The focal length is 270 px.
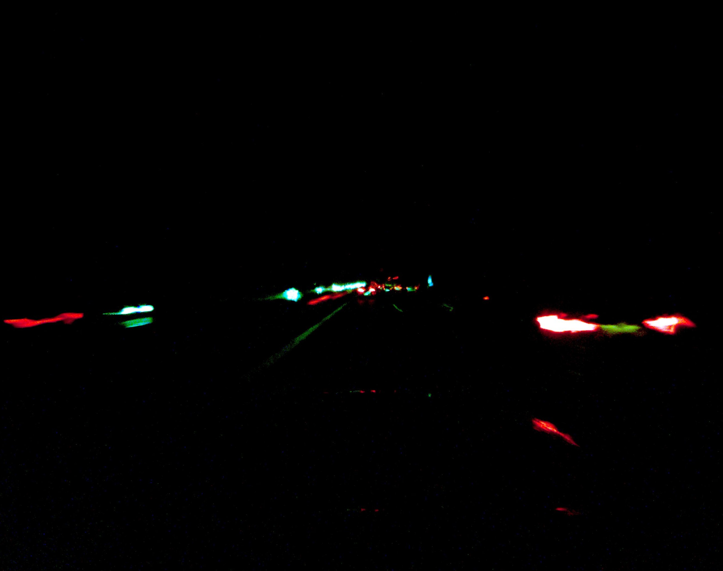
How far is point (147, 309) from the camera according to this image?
24.4 meters

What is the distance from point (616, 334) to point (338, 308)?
660 inches

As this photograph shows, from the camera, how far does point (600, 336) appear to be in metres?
2.56

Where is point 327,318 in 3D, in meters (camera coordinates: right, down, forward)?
(-1.85, 1.62, 12.73)

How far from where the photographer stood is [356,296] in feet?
97.4

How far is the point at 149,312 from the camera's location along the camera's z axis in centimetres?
2448

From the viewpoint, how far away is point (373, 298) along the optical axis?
29.7m

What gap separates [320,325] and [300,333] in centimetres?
221

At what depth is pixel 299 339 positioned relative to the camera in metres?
7.85

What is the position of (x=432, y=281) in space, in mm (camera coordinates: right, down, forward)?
(15957, -564, 65209)

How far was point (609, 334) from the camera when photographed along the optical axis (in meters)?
2.52

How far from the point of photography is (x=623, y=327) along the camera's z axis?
245 centimetres

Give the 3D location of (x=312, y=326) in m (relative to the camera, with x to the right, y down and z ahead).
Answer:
(-2.05, 1.58, 10.18)

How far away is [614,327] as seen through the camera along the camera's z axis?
98.2 inches
